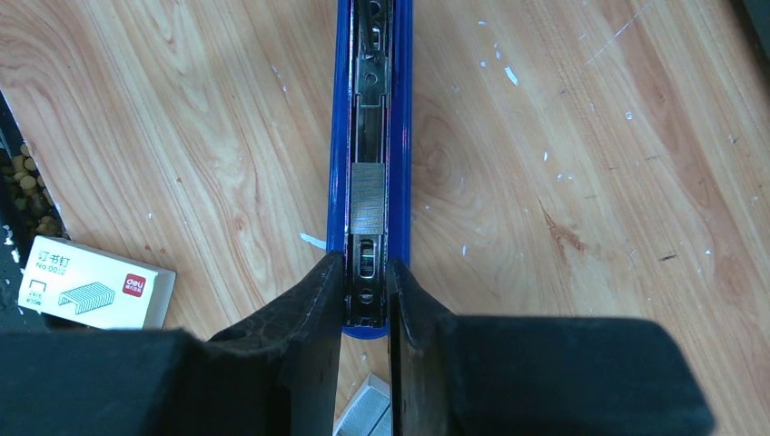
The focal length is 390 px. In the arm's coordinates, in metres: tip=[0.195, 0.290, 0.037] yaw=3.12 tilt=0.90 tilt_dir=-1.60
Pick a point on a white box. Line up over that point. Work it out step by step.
White box: at (94, 288)
Spot straight below the gripper: (365, 262)
Gap right in the image ≈ -0.112 m
Gap up in the image ≈ -0.010 m
Image right, in the arm's axes = (cos(yaw), sin(yaw)) = (cos(3.12), sin(3.12)) = (-1.000, 0.022)
Image up, in the arm's axes = (-sin(yaw), cos(yaw)) = (-0.022, -1.000)
Move = gap right × image right + gap up × image up = -0.112 × (-1.000, 0.022) + (-0.010) × (-0.022, -1.000) = (0.112, 0.008) m
Target = tip + move = (0.195, 0.290) + (0.112, 0.008) = (0.307, 0.298) m
Length of the move = √(0.112² + 0.008²) = 0.112 m
Lined up before the move (within 0.02 m)? 0.112 ≥ 0.02, so no
